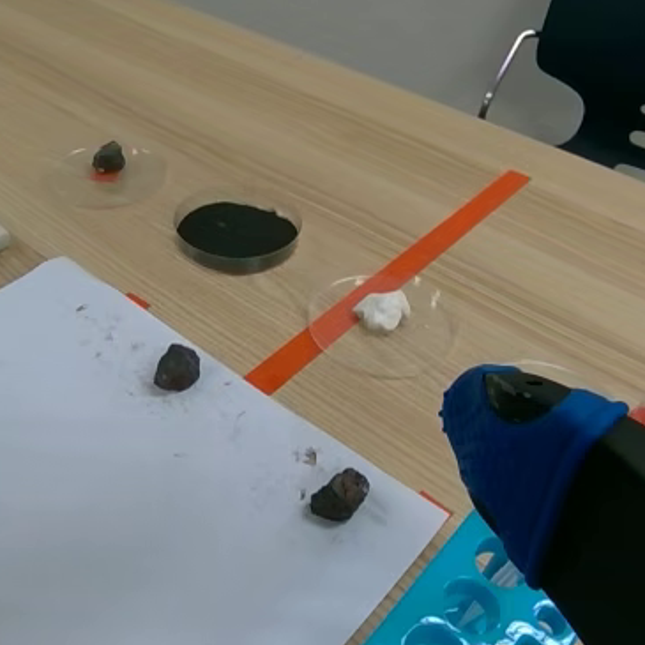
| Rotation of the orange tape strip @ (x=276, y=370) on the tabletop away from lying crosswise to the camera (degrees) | 52 |
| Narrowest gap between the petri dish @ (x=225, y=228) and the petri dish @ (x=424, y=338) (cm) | 4 |
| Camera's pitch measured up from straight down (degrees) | 48 |
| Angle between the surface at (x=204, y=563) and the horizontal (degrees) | 1 |
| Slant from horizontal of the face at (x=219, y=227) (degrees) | 2 |
